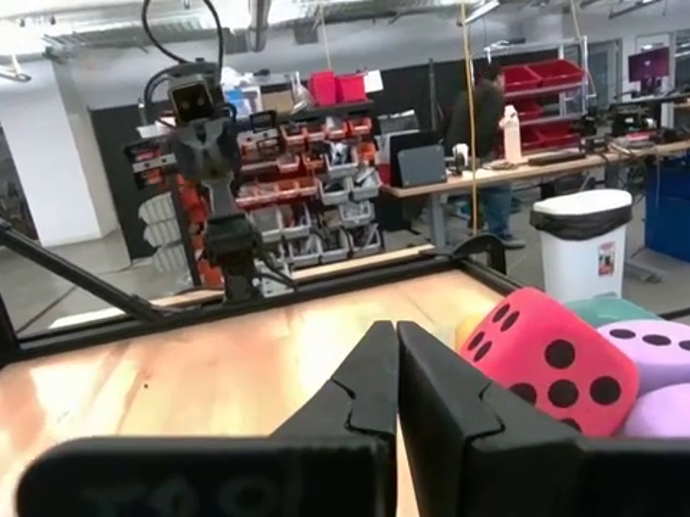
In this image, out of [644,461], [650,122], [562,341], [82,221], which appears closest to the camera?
[644,461]

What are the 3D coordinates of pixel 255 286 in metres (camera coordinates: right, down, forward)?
(-0.144, 0.045, 0.751)

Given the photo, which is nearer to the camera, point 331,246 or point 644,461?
point 644,461

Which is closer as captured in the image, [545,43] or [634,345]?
[634,345]

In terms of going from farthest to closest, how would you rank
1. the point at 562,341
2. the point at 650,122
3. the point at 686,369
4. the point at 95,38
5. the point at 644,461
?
the point at 95,38
the point at 650,122
the point at 686,369
the point at 562,341
the point at 644,461

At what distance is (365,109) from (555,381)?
207.4 cm

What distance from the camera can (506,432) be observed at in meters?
0.057

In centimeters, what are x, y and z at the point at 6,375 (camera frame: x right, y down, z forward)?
(-46.8, 16.2, 63.9)

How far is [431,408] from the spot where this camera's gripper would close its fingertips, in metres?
0.037

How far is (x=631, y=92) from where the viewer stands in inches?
178.01

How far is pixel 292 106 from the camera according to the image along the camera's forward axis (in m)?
2.134

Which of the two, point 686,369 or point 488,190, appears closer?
point 686,369

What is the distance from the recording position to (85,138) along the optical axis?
15.064ft

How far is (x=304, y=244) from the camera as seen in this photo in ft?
7.726

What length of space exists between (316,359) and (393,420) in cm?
50.4

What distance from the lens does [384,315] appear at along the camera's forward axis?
2.144 feet

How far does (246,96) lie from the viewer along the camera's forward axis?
83.29 inches

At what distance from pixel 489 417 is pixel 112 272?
415.6 cm

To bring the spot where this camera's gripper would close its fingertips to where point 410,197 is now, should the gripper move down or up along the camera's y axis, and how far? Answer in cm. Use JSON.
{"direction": "up", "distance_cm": 30.4}

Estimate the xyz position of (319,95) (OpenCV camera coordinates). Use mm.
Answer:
(-116, -756, 2157)

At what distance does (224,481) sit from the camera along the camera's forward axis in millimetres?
35

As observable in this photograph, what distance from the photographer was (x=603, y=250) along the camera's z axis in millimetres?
2094

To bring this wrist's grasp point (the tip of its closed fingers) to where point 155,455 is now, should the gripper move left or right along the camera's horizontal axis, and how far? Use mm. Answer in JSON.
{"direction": "left", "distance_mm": 25}

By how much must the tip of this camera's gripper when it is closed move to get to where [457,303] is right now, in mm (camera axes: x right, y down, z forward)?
(148, 45, 544)

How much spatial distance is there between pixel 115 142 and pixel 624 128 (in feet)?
11.769

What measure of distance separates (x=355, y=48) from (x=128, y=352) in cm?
456.1

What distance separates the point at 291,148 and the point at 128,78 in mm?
3203
